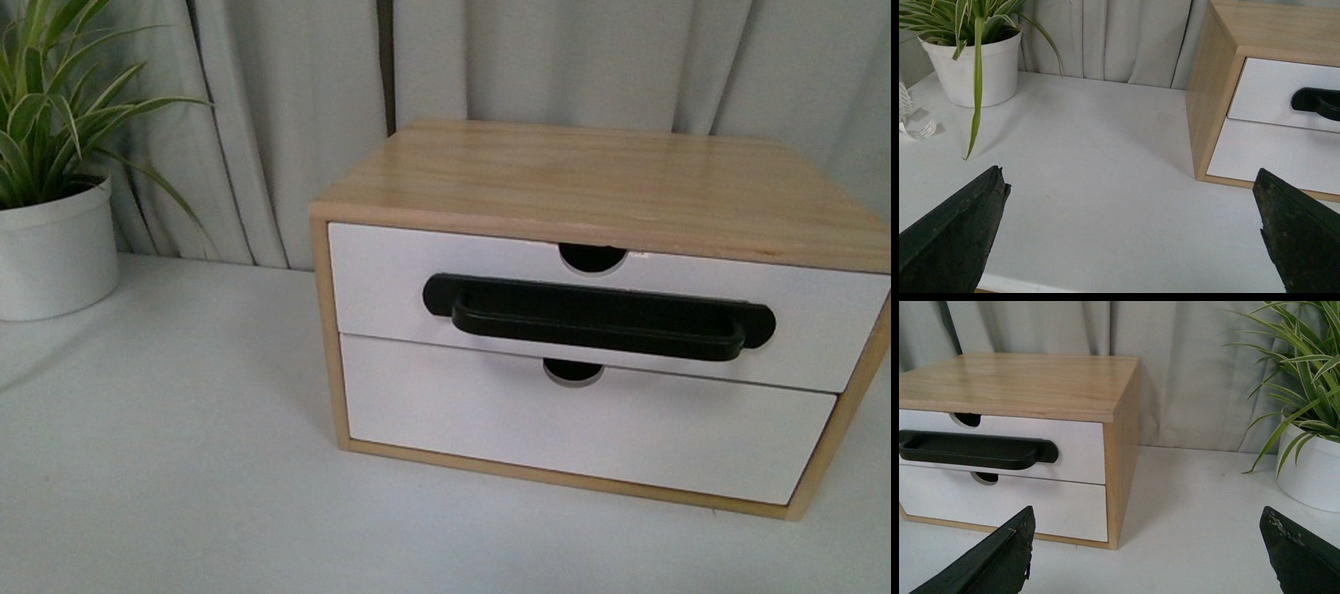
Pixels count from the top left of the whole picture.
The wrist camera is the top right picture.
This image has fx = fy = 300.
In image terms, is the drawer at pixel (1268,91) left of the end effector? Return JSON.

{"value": false}

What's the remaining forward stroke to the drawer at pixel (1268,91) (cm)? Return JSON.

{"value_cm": 24.2}

